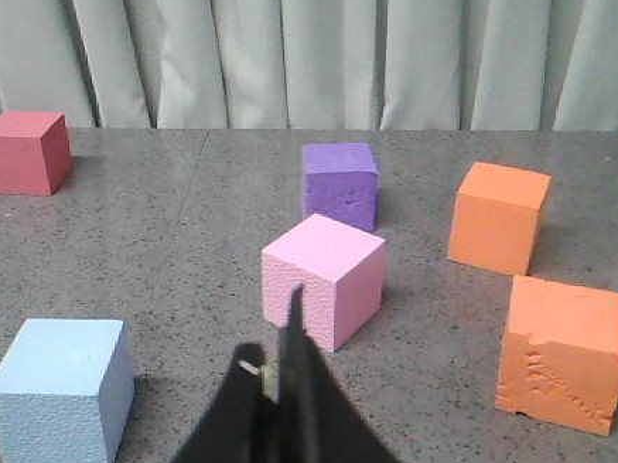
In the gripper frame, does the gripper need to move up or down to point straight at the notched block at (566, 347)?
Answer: down
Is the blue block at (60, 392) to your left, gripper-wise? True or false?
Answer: True.
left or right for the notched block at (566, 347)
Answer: right
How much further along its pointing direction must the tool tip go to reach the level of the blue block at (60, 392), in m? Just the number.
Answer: 0.204
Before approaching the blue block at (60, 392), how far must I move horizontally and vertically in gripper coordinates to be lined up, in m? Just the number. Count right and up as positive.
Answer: (-0.109, -0.146)
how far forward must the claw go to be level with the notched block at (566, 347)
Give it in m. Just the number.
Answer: 0.236
